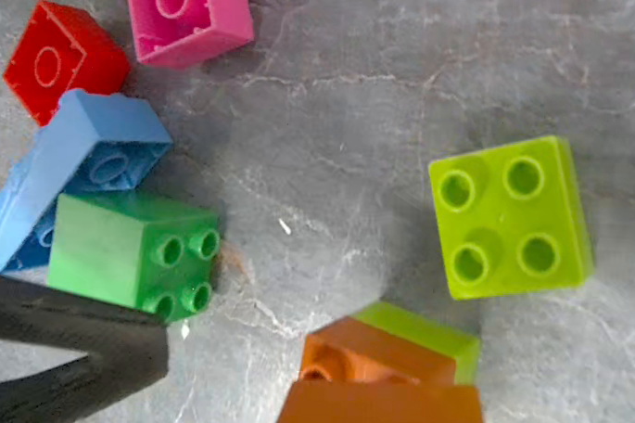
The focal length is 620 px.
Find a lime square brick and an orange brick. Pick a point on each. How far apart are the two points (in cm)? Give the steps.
Lime square brick: pixel (513, 228), depth ≈ 14.4 cm
Orange brick: pixel (351, 352), depth ≈ 14.1 cm
Offset across the image ≈ 4.5 cm
Depth offset = 14.4 - 14.1 = 0.3 cm
Total distance = √(offset across the image² + depth offset²) = √(4.5² + 0.3²) = 4.5 cm
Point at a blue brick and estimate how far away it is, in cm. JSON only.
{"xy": [105, 139], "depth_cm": 19.2}
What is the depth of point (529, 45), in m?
0.163
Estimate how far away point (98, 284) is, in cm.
18.6
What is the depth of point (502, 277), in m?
0.144
